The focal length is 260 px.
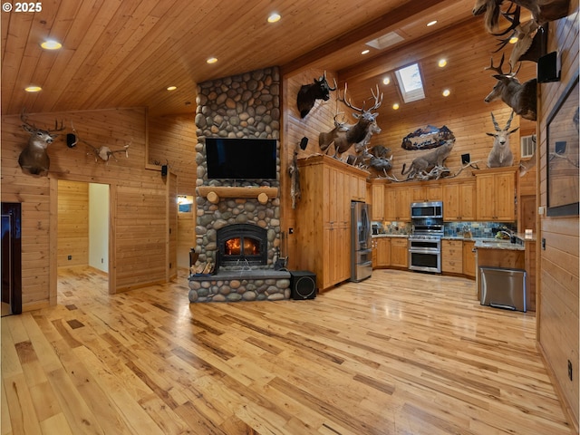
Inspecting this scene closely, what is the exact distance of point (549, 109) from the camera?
2.22 metres

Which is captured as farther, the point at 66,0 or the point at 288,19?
the point at 288,19

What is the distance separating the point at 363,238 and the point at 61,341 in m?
5.05

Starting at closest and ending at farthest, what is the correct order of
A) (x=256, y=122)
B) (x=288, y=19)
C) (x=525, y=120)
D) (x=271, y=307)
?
1. (x=288, y=19)
2. (x=271, y=307)
3. (x=256, y=122)
4. (x=525, y=120)

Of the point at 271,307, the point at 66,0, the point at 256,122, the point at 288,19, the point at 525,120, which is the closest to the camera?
the point at 66,0

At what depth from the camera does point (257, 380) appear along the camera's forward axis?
7.10ft

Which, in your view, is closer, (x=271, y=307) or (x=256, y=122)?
(x=271, y=307)

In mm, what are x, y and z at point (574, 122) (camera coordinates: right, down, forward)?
(1723, -574, 1596)

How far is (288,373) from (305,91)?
4.65 m

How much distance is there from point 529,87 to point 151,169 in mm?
6015

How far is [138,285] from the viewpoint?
5.20 metres

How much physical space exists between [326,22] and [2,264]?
225 inches

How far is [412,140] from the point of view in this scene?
7.39 meters

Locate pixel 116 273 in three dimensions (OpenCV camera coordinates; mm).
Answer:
(-3233, 1038, 4902)

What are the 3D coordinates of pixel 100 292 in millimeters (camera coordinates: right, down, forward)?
(-3591, 1414, 4977)

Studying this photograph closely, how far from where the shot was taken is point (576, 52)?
1.61 meters

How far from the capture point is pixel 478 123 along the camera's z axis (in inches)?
257

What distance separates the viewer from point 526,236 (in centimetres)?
406

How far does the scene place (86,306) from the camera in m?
4.12

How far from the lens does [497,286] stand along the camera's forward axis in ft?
12.8

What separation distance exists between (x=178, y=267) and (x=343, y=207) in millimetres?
4704

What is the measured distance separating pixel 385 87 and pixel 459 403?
704cm

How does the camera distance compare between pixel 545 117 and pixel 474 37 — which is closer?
pixel 545 117
